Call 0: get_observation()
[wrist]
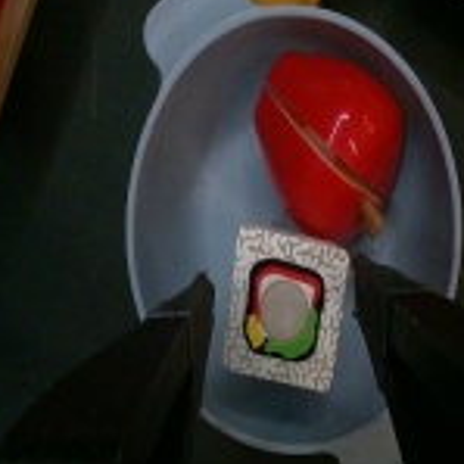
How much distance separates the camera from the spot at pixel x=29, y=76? 0.228 meters
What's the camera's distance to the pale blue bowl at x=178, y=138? 0.188 meters
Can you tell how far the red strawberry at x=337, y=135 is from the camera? 0.165 meters
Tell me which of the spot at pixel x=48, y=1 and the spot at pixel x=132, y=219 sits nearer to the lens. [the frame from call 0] the spot at pixel x=132, y=219
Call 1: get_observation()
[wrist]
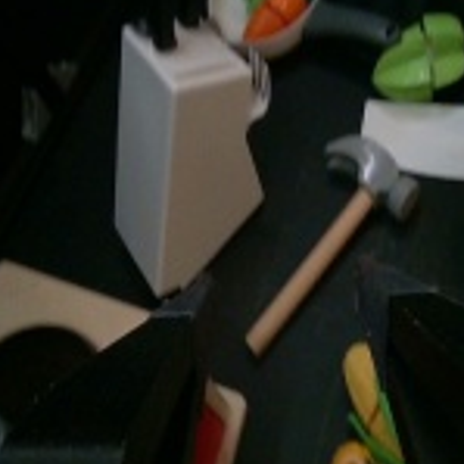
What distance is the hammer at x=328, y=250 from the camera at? 0.344 meters
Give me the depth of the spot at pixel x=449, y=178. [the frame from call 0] 0.159 meters
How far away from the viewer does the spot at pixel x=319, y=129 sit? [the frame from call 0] 0.167 meters
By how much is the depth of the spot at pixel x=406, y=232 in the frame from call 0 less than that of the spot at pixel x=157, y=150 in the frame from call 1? 0.134 meters
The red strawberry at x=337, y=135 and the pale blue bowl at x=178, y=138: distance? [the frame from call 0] 0.061 meters
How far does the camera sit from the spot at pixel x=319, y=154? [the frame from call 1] 0.393 meters
